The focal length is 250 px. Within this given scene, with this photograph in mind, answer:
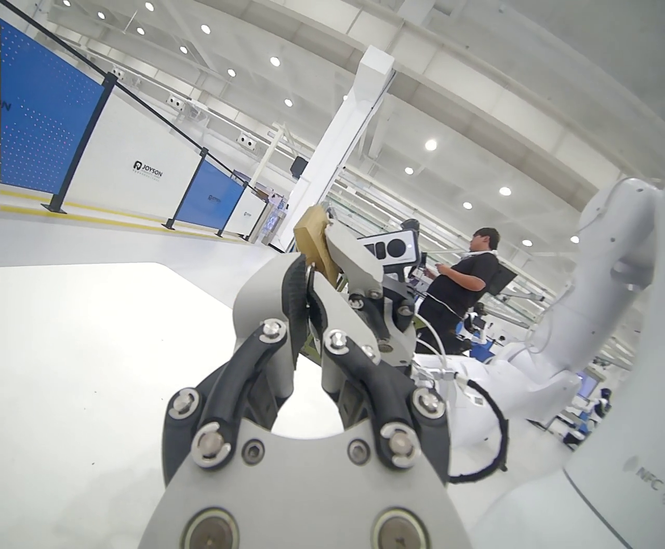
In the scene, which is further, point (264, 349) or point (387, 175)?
point (387, 175)

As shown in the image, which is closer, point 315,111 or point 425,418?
point 425,418

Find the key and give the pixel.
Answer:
[309, 270]

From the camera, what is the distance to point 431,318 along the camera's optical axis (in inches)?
76.21

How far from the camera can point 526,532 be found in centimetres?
26.1

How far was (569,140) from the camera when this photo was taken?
14.102 feet

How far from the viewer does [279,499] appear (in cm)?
5.8

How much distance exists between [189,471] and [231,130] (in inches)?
309.22

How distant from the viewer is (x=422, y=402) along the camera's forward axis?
80 millimetres

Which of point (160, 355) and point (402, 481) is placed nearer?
point (402, 481)

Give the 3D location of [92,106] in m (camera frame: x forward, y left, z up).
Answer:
(1.825, 1.782, 1.367)

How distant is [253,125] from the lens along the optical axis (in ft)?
21.478

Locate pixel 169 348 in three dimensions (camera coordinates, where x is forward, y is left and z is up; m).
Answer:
(0.407, 0.243, -0.118)

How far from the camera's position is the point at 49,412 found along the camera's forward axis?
22.2 cm

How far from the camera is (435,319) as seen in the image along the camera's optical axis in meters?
1.918

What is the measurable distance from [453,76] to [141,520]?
6.246 meters

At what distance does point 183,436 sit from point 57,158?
9.395 ft

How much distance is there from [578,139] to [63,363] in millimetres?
7207
